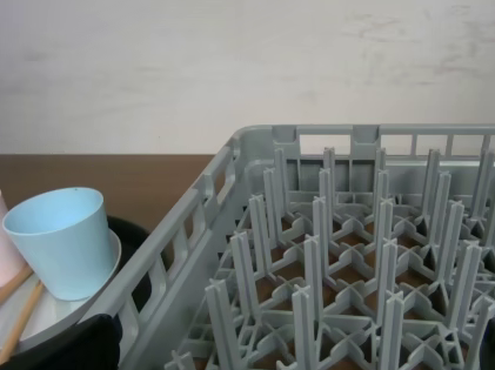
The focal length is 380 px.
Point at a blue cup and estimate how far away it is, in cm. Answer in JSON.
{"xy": [67, 244], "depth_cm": 30.8}
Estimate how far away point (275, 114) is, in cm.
60.9
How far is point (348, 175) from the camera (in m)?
0.46
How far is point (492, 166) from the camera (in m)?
0.39
